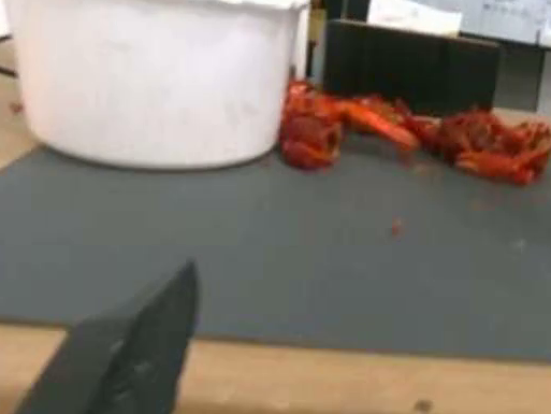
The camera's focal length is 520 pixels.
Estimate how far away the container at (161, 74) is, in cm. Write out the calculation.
Physical size ≈ 17.9 cm
Edge pixels: (16, 51), (283, 94)
Apparent size = √((283 − 16)² + (94 − 51)²) = 270 px
Distance = focal length × physical size / apparent size = 520 × 17.9 / 270 = 34.5 cm
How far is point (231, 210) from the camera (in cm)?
31.2
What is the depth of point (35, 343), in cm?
18.5
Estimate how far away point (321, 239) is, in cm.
29.2
